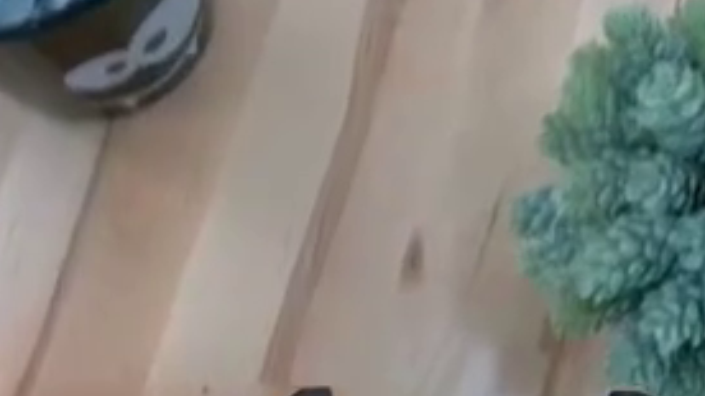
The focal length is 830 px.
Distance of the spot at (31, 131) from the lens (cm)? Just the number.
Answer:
37.2
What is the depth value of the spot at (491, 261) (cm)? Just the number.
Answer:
35.3
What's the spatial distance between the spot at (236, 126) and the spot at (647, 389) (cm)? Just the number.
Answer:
21.0
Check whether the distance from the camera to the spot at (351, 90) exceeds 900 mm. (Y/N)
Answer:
N
